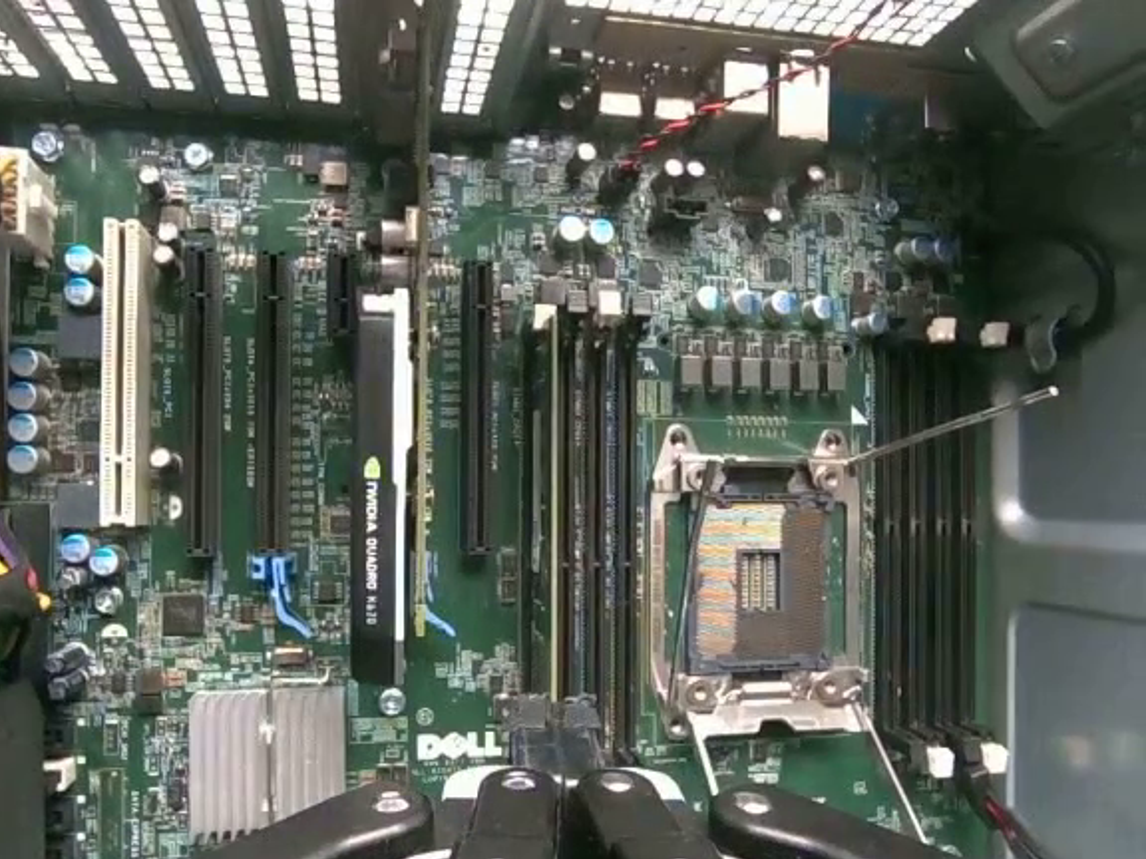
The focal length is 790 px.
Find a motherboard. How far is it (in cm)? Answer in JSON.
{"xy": [317, 436], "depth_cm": 23.7}
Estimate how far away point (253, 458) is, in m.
0.233
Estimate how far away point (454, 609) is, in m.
0.243
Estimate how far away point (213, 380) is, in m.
0.231
